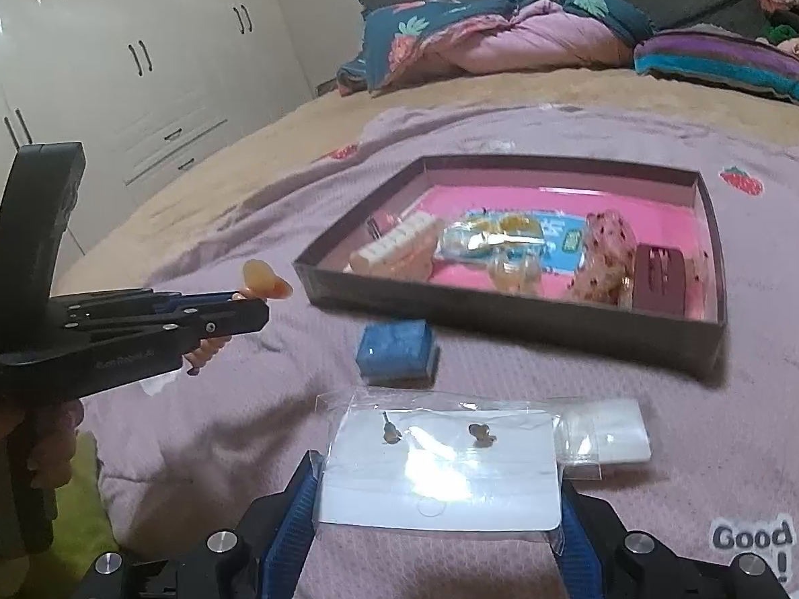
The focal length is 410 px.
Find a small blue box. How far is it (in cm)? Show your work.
Location: (394, 351)
Opposite edges: (357, 351), (436, 351)
Span in the image = 436 - 357 = 79 px
Actual span ≈ 4.7 cm
Distance = focal length * actual span / span in the image = 410 * 4.7 / 79 = 24.4 cm
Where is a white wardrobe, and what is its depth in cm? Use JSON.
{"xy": [204, 66], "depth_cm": 171.3}
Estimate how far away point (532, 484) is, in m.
0.10
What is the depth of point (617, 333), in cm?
21.0
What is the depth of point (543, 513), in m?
0.10
